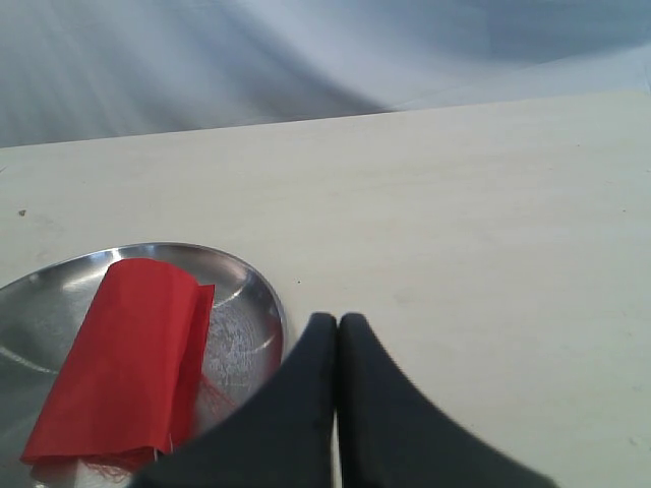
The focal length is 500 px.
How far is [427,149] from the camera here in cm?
54.0

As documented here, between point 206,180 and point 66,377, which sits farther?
point 206,180

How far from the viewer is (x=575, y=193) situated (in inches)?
17.64

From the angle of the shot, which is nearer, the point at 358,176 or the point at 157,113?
the point at 358,176

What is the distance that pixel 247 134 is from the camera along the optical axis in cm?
60.4

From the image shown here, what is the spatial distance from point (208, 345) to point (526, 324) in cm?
21.1

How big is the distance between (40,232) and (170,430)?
0.289 metres

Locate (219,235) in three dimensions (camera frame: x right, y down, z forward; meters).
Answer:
(-0.092, 0.010, 0.440)

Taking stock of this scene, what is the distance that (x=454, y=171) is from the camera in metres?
0.499

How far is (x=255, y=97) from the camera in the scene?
0.831 m

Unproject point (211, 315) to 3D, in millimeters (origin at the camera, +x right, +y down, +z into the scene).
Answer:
(-79, 65, 353)

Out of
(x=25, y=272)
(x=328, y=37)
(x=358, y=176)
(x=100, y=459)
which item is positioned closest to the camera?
(x=100, y=459)

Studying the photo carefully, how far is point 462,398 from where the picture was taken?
29.5 cm

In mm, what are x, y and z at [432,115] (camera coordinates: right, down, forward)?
(132, -132, 612)

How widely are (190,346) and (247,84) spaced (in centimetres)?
59.2

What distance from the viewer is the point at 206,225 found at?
1.488 ft

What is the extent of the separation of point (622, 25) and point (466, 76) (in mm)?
250

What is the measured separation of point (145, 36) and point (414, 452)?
808mm

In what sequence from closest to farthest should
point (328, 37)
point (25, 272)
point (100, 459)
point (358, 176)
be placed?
point (100, 459) < point (25, 272) < point (358, 176) < point (328, 37)

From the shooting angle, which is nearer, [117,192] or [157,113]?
[117,192]

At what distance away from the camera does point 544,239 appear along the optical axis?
40.1 centimetres

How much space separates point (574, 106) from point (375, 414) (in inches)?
24.54

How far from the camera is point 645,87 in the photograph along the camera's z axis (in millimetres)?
843
